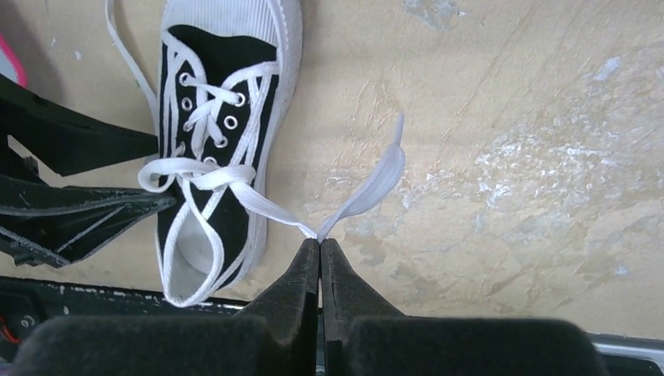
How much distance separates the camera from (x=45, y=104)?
0.807 ft

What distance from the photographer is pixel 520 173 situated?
28.5cm

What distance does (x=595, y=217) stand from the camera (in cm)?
28.6

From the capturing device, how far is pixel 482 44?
0.845 feet

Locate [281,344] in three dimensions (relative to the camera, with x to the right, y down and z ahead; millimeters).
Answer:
(-5, 16, 42)

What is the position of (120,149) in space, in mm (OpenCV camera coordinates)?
(-151, -27, 284)

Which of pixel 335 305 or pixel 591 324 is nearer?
pixel 335 305

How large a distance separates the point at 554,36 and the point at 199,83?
219 millimetres

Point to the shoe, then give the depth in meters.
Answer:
(219, 114), 0.256 meters

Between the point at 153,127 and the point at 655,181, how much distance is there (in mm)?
368

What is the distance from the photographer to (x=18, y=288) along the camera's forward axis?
0.442 m

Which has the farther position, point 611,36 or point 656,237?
point 656,237

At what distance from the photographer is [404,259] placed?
0.332 m

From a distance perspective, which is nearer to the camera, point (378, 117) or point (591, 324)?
point (378, 117)

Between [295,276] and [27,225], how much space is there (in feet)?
0.655

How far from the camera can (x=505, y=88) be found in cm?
26.5

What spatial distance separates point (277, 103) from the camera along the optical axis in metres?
0.261

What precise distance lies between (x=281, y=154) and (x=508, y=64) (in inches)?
6.67
